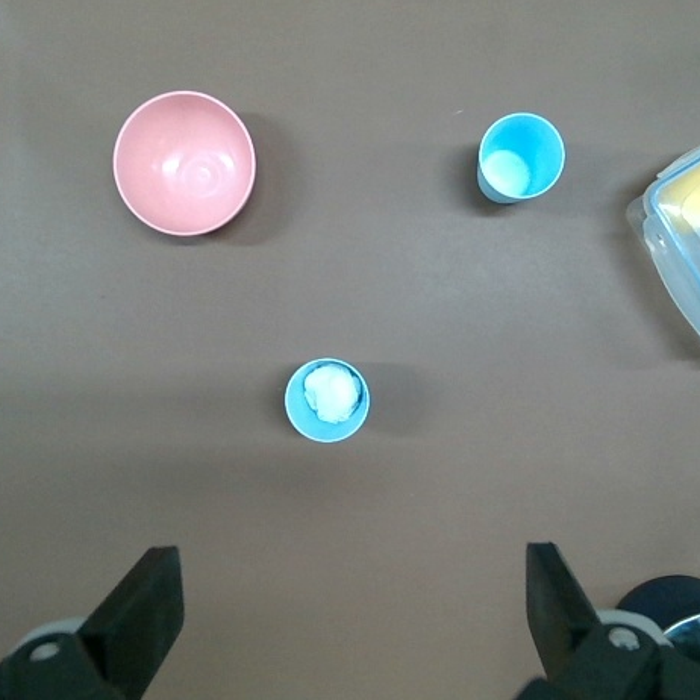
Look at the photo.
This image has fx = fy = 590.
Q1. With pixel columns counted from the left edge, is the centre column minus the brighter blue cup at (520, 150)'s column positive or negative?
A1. Negative

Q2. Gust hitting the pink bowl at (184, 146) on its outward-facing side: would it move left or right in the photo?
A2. Right

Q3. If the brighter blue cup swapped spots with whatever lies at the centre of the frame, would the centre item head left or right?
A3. Right

